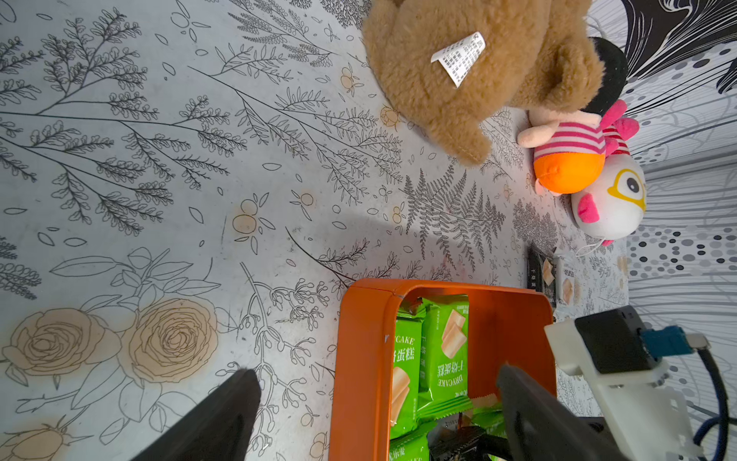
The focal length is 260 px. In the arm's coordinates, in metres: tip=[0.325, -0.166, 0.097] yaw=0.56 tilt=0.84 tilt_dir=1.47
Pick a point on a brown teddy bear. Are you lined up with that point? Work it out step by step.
Brown teddy bear: pixel (505, 79)
Going straight down, the gripper lands at: (295, 334)
Offset right in the image ~ 0.102 m
Offset up in the image ~ 0.155 m
Image right, in the arm's axes = (cos(yaw), sin(yaw)) = (cos(0.56), sin(0.56)) = (0.847, 0.531)
Image up, in the arm's axes = (-sin(yaw), cos(yaw)) = (-0.531, 0.847)
Move = offset right * image right + offset up * image up = 0.102 * (0.847, 0.531) + 0.155 * (-0.531, 0.847) = (0.004, 0.185) m
New position = tip + move = (0.325, -0.166) + (0.004, 0.185) = (0.329, 0.019) m
Distance to move = sqrt(0.004**2 + 0.185**2) = 0.185 m
Lined up (within 0.02 m)? 0.185 >= 0.02, so no
